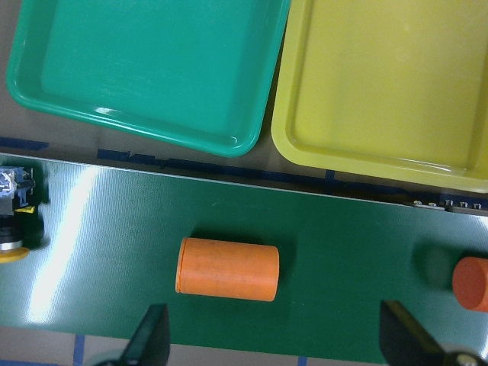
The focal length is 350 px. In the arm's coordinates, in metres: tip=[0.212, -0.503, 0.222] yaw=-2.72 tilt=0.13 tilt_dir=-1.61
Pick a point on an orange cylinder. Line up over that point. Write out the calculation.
Orange cylinder: pixel (227, 268)
Spot straight below the gripper: (251, 255)
Gap right in the picture ~ -0.020 m
Gap up in the picture ~ -0.008 m
Picture right, in the arm's axes = (cos(yaw), sin(yaw)) = (cos(-2.72), sin(-2.72)) = (-0.912, -0.409)
Picture up, in the arm's axes = (-sin(yaw), cos(yaw)) = (0.409, -0.912)
Move = gap right * picture right + gap up * picture up = -0.020 * (-0.912, -0.409) + (-0.008) * (0.409, -0.912) = (0.015, 0.015) m
Goal = tip + move = (0.212, -0.503) + (0.015, 0.015) = (0.227, -0.488) m
Distance to move = sqrt(0.015**2 + 0.015**2) = 0.021 m
Lined up to begin with (within 0.02 m)? 0.021 >= 0.02, so no
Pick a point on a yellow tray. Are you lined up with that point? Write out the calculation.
Yellow tray: pixel (305, 149)
Spot straight below the gripper: (251, 255)
Gap right in the picture ~ 0.061 m
Gap up in the picture ~ 0.093 m
Picture right, in the arm's axes = (cos(yaw), sin(yaw)) = (cos(-2.72), sin(-2.72)) = (-0.912, -0.409)
Picture up, in the arm's axes = (-sin(yaw), cos(yaw)) = (0.409, -0.912)
Move = gap right * picture right + gap up * picture up = 0.061 * (-0.912, -0.409) + 0.093 * (0.409, -0.912) = (-0.018, -0.110) m
Goal = tip + move = (0.212, -0.503) + (-0.018, -0.110) = (0.194, -0.613) m
Distance to move = sqrt((-0.018)**2 + (-0.110)**2) = 0.111 m
Lined up (within 0.02 m)? 0.111 >= 0.02, so no
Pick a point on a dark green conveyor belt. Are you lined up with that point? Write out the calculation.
Dark green conveyor belt: pixel (343, 229)
Spot straight below the gripper: (251, 255)
Gap right in the picture ~ 0.085 m
Gap up in the picture ~ 0.016 m
Picture right, in the arm's axes = (cos(yaw), sin(yaw)) = (cos(-2.72), sin(-2.72)) = (-0.912, -0.409)
Picture up, in the arm's axes = (-sin(yaw), cos(yaw)) = (0.409, -0.912)
Move = gap right * picture right + gap up * picture up = 0.085 * (-0.912, -0.409) + 0.016 * (0.409, -0.912) = (-0.071, -0.049) m
Goal = tip + move = (0.212, -0.503) + (-0.071, -0.049) = (0.141, -0.552) m
Distance to move = sqrt((-0.071)**2 + (-0.049)**2) = 0.086 m
Lined up (within 0.02 m)? 0.086 >= 0.02, so no
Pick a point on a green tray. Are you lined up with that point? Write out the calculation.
Green tray: pixel (53, 100)
Spot straight below the gripper: (251, 255)
Gap right in the picture ~ -0.188 m
Gap up in the picture ~ 0.145 m
Picture right, in the arm's axes = (cos(yaw), sin(yaw)) = (cos(-2.72), sin(-2.72)) = (-0.912, -0.409)
Picture up, in the arm's axes = (-sin(yaw), cos(yaw)) = (0.409, -0.912)
Move = gap right * picture right + gap up * picture up = -0.188 * (-0.912, -0.409) + 0.145 * (0.409, -0.912) = (0.231, -0.055) m
Goal = tip + move = (0.212, -0.503) + (0.231, -0.055) = (0.443, -0.558) m
Distance to move = sqrt(0.231**2 + (-0.055)**2) = 0.237 m
Lined up (within 0.02 m)? 0.237 >= 0.02, so no
